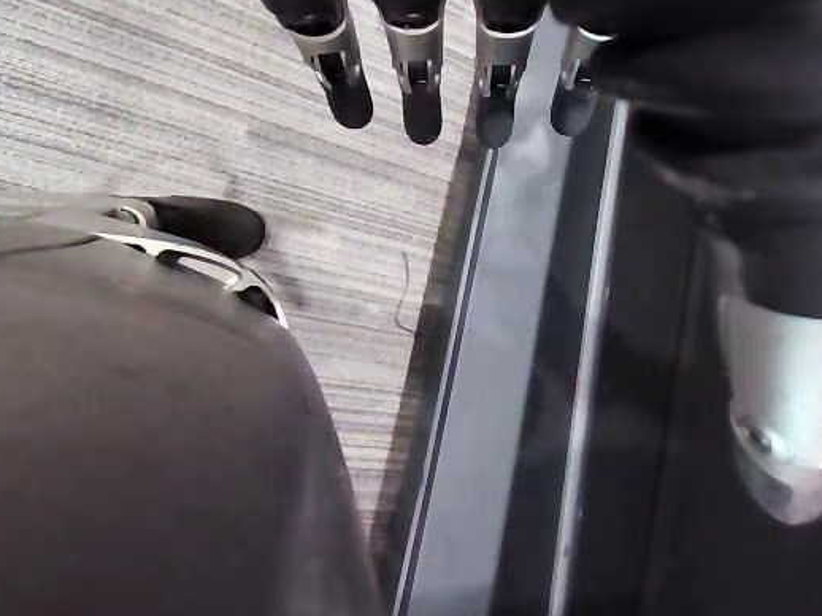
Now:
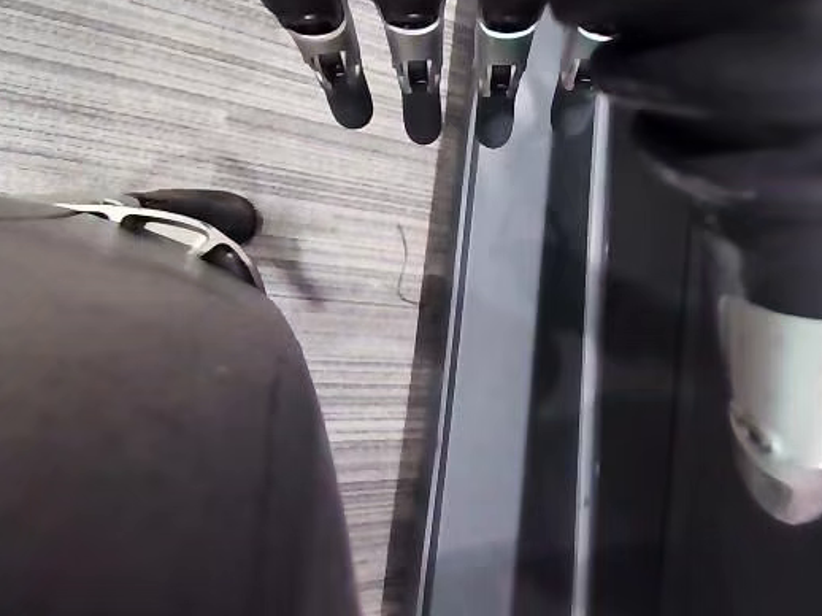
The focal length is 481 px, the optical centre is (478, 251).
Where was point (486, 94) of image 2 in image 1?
on the gripper
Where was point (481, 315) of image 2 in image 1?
[478, 351]
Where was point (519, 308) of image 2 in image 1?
[516, 348]
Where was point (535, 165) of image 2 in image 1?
[544, 209]
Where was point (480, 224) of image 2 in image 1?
[486, 261]
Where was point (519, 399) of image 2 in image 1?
[508, 440]
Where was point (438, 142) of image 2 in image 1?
[450, 174]
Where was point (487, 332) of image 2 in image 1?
[483, 369]
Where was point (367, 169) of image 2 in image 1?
[378, 194]
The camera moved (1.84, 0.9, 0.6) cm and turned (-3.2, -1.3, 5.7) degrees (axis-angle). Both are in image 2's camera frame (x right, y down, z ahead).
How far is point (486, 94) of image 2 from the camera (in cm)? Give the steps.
Match in image 1: it moves with the camera, so can't triangulate
Estimated depth ~ 15.7 cm
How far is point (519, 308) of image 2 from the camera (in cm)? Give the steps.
Match in image 1: (516, 348)
Lens distortion: small
Corrected for the turn = (516, 348) rotated by (3.2, 1.3, -5.7) degrees = (535, 316)
Shift in x = 535 - 519 = 16 px
Pixels from centre = 535 - 478 = 57 px
Depth = (focal length * move right - pixels from centre * move ahead) / shift = (481 * 1.84 - 57 * 0.6) / 16 = (885.04 - 34.2) / 16 = 850.84 / 16 = 53.2 cm
